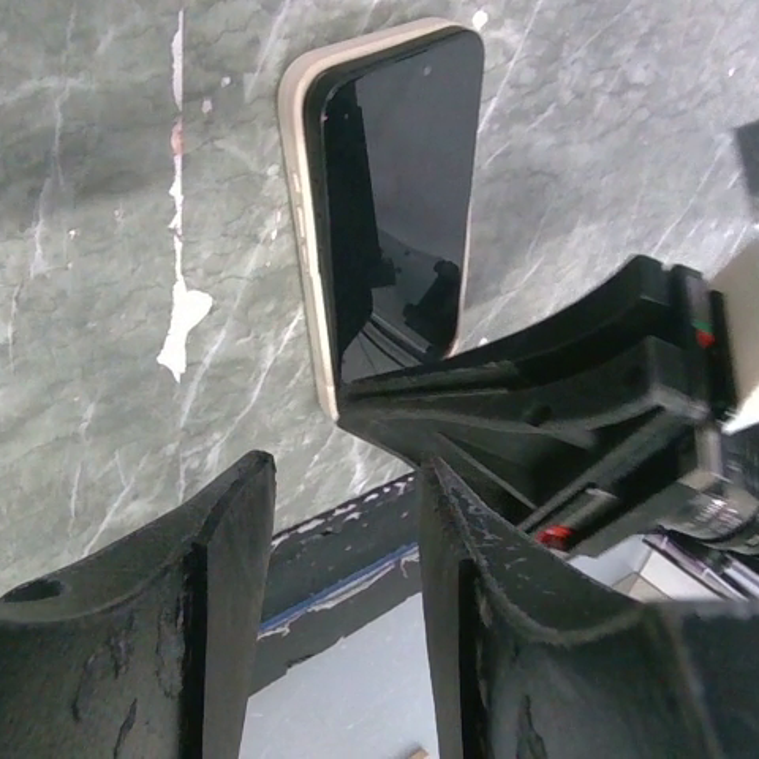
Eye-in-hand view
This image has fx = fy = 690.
the phone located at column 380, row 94 depth from viewpoint:
20.5 centimetres
lateral gap from the gripper to the phone:
0.8 centimetres right
